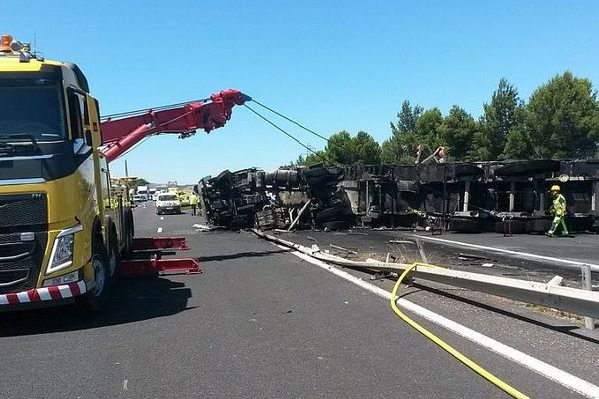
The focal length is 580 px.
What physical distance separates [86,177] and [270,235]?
1234cm

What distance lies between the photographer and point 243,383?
15.9ft

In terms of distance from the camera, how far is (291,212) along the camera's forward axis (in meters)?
22.1

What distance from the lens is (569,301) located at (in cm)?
573

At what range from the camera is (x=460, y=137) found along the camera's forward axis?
59.4 m

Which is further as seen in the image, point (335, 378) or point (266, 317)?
point (266, 317)

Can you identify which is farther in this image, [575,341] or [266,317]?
[266,317]

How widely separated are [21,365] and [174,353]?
1.45 metres

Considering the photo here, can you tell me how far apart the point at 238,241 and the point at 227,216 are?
4644 mm

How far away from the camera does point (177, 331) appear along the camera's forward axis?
22.0ft

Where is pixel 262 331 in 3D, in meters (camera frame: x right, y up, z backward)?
(-0.43, -1.52, -6.61)

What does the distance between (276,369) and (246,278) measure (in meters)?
5.61

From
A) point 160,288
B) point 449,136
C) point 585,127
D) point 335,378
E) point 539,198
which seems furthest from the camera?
point 449,136

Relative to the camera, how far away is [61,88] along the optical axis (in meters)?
7.27

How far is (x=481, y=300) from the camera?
7.94 metres

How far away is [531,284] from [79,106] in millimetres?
5996

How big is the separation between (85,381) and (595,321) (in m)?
5.35

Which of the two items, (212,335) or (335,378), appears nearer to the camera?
(335,378)

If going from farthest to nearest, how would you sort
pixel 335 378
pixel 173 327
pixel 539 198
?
pixel 539 198, pixel 173 327, pixel 335 378

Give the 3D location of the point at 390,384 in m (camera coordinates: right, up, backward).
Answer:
(0.75, -1.52, -4.73)

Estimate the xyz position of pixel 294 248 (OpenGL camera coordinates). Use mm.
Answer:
(-149, -1337, -15570)

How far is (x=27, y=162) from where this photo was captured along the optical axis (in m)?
6.73

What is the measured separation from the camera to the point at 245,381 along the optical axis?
4.89 m
